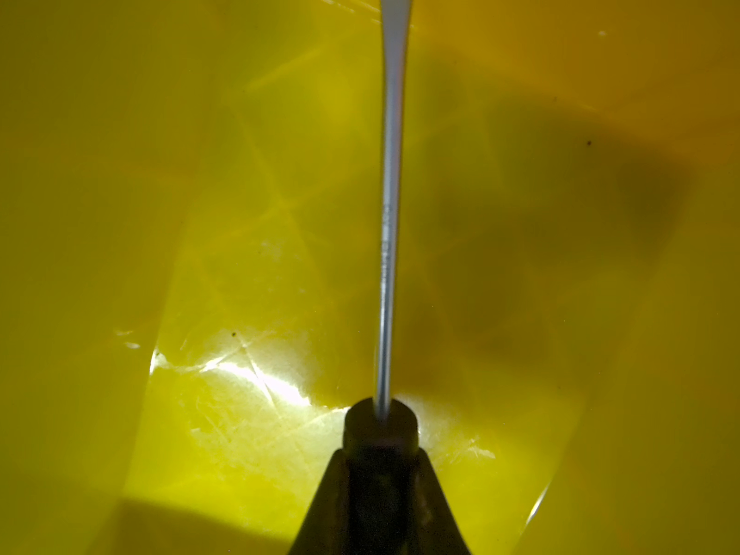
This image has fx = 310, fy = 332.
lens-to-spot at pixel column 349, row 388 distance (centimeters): 12
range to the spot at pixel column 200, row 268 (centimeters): 11
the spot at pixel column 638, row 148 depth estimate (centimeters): 10
